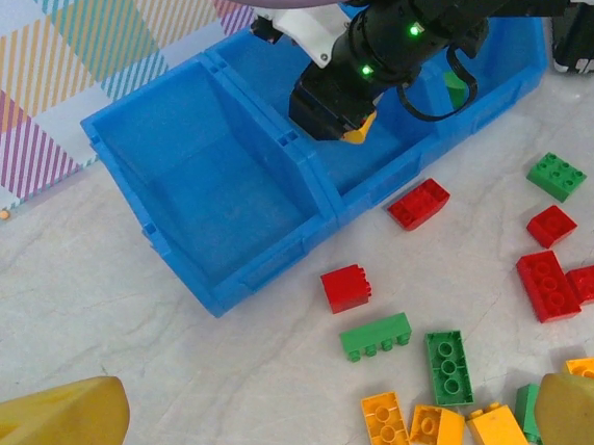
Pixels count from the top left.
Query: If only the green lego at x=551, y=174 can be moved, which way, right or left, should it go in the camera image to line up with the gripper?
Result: Left.
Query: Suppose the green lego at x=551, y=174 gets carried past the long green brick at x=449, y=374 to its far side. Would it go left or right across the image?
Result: Left.
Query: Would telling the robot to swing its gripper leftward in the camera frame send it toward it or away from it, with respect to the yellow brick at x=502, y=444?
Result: Away from it.
